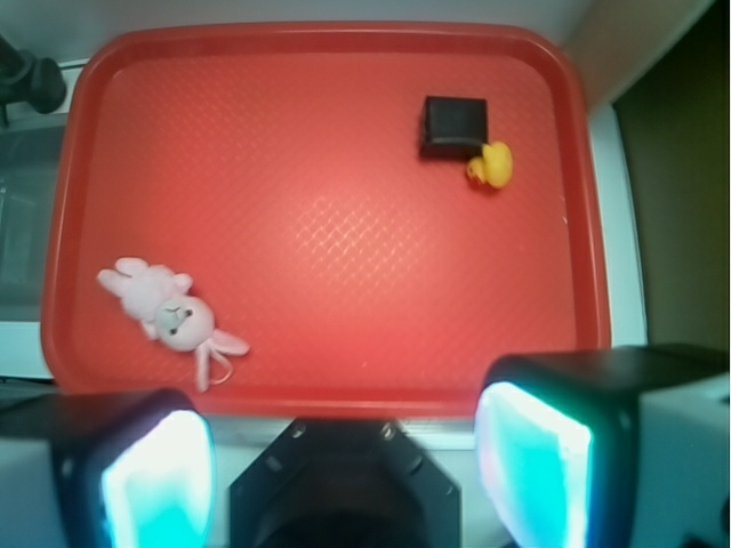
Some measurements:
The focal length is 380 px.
Distance between point x=456, y=146 and point x=467, y=72 please
I need it in centimetres. A rough figure will do. Tell me briefly.
Answer: 8 cm or so.
Give the depth of point x=557, y=91 relative to the camera. I need it in centimetres. A rough figure will do. Answer in a sentence.
Answer: It's 29 cm away.
Find the distance between point x=347, y=387 and point x=243, y=325. I need it in centimetres. A rough figure will do. Tell me briefly.
Answer: Roughly 8 cm.
depth from camera for point x=81, y=356
I need it in centimetres. A rough figure will do. Tell me briefly.
Answer: Roughly 26 cm from the viewpoint.
